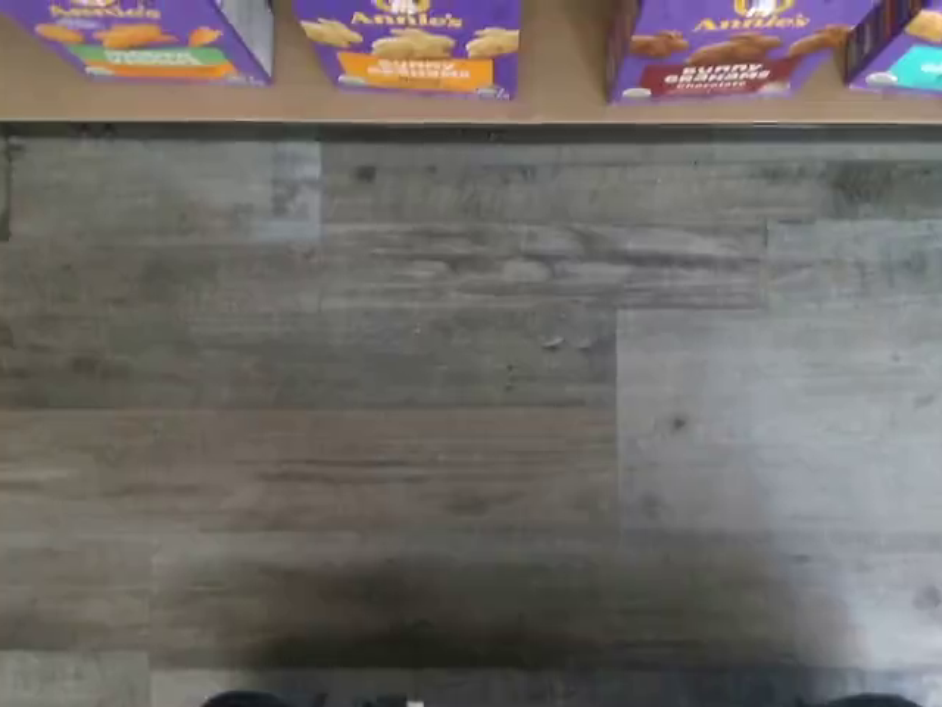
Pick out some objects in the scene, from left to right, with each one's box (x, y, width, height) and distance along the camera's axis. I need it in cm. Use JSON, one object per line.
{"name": "purple snack box", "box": [0, 0, 274, 84], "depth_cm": 59.5}
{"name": "purple snack box", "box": [294, 0, 229, 100], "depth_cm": 57.8}
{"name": "purple snack box", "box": [608, 0, 269, 103], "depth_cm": 57.1}
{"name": "purple snack box", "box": [846, 0, 96, 93], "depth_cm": 60.2}

